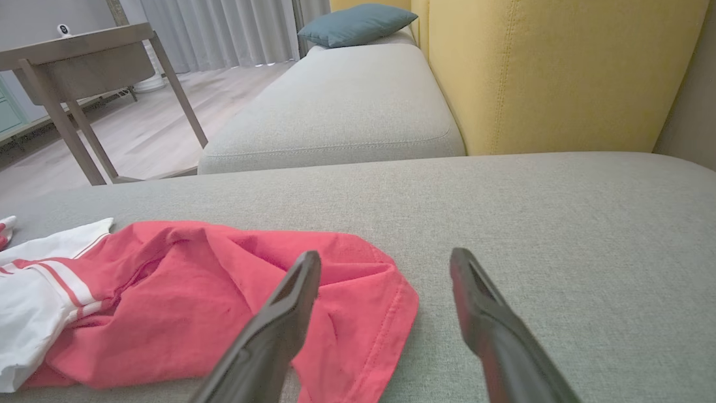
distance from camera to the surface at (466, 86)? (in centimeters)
The depth is 65cm.
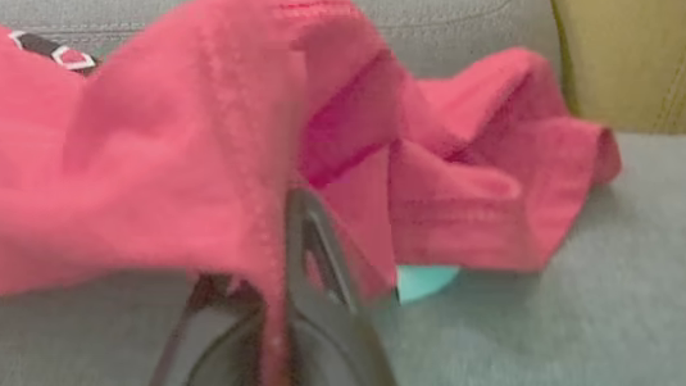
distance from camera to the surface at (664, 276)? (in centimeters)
The depth is 18cm.
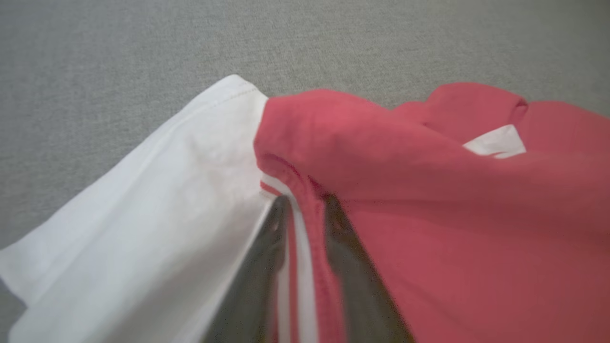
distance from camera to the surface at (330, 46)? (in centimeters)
The depth is 16cm.
